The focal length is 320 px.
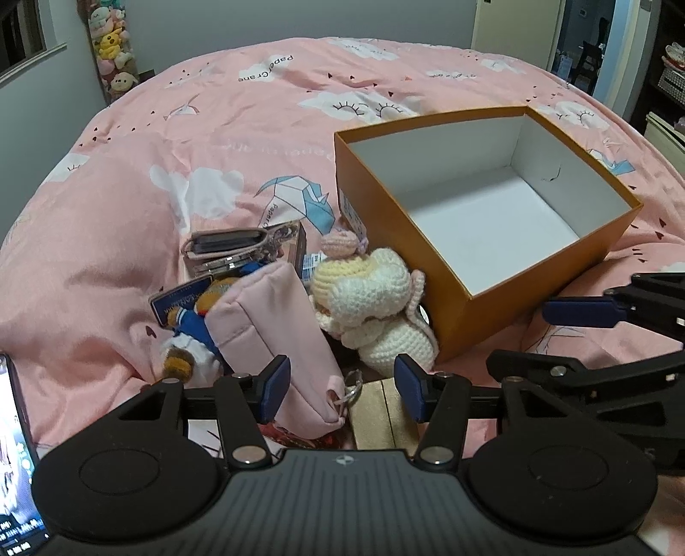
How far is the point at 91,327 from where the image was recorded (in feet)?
0.553

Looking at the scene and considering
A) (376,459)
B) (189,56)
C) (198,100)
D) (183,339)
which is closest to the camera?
(376,459)

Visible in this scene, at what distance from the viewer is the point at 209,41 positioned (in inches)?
59.36

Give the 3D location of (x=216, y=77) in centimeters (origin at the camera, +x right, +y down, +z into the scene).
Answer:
(-36.2, -59.4, 71.2)

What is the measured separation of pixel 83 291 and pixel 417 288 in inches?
9.94

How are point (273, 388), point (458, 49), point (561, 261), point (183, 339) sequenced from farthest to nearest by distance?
point (458, 49)
point (561, 261)
point (183, 339)
point (273, 388)

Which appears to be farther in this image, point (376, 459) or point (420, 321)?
point (420, 321)

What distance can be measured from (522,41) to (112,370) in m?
2.877

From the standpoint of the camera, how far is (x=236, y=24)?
145.9 centimetres

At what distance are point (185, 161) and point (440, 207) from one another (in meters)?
0.382

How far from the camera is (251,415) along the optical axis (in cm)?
7.8

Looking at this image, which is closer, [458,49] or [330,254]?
[330,254]

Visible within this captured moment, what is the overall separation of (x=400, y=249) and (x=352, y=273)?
5.1 cm

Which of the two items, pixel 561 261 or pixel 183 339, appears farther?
pixel 561 261

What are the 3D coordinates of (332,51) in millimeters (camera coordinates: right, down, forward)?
(-35, -714, 778)

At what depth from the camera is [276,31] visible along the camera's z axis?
5.133 ft

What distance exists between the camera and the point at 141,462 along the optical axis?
50 mm

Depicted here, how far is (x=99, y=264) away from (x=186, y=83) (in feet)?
2.731

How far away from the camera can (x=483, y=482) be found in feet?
0.162

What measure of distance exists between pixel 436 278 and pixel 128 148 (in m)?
0.443

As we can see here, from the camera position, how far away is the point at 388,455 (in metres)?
0.062

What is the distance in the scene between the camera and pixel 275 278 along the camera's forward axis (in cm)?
20.6

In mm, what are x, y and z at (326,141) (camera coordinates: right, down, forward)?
(-29, -228, 467)
